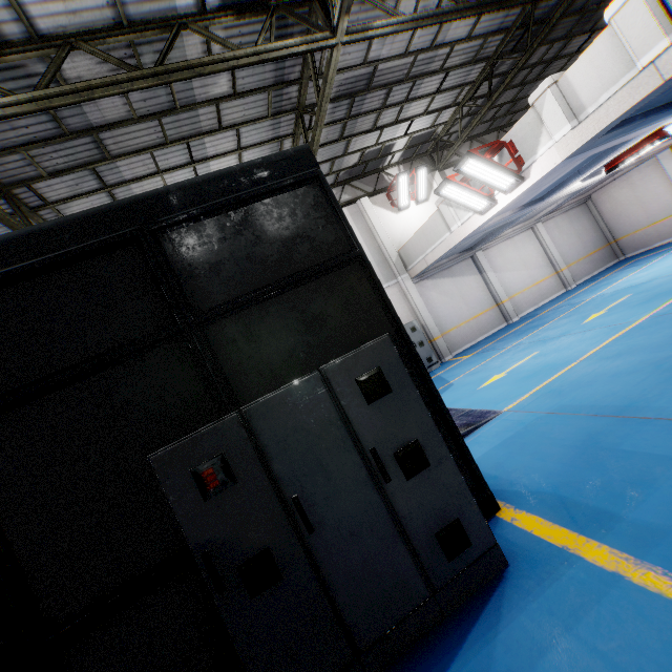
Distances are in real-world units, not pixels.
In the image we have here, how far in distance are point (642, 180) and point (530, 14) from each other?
10338 mm

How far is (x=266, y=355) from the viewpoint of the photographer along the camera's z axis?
11.0 feet

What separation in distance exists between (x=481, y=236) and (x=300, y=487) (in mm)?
13992

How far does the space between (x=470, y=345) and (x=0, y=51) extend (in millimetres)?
15680

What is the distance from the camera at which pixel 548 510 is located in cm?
320

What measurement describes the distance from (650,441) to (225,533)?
413cm

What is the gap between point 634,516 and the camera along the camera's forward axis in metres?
2.69

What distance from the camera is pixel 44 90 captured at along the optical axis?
17.8 feet

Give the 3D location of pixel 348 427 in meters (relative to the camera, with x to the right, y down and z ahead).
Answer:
(0.10, 0.75, 2.74)

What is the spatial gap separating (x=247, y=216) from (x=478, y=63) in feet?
42.7

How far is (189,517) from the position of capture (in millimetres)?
2363

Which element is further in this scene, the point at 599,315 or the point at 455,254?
the point at 455,254

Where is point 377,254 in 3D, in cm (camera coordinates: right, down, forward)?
(182, -358, 1477)

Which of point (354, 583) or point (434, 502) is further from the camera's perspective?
point (434, 502)

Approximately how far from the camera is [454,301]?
1520 centimetres

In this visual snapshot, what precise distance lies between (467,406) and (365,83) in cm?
979

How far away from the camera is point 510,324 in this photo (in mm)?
15094

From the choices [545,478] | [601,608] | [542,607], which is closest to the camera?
[601,608]

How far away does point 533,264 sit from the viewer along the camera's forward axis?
1656 centimetres

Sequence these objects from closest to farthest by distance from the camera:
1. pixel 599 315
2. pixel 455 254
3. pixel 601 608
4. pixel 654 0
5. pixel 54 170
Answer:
pixel 601 608 → pixel 654 0 → pixel 54 170 → pixel 599 315 → pixel 455 254

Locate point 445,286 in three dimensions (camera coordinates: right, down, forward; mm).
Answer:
(4978, -2263, 15242)

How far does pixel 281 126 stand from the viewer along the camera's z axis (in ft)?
33.2

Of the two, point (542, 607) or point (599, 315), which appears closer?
point (542, 607)
